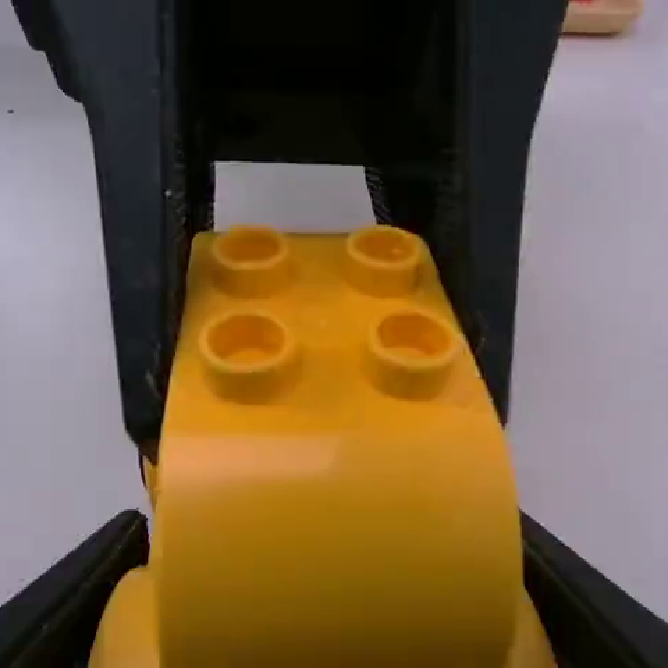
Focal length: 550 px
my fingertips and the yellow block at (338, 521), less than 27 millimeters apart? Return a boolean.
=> False
